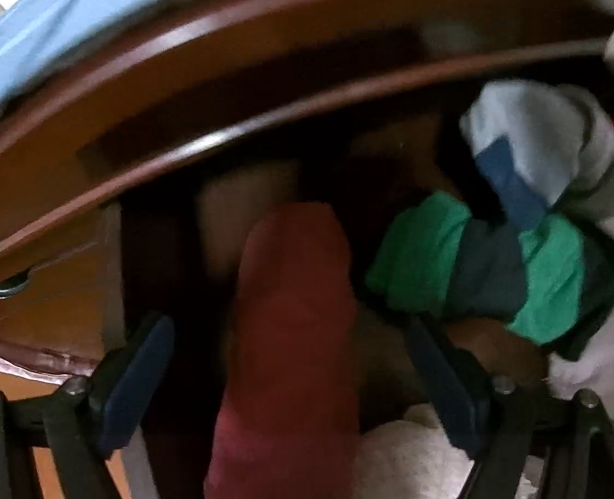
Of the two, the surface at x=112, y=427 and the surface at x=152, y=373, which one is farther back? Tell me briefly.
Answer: Looks like the surface at x=152, y=373.
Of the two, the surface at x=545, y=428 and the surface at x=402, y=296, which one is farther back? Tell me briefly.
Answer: Looks like the surface at x=402, y=296.
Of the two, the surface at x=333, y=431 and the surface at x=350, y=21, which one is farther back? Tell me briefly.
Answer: Looks like the surface at x=333, y=431.
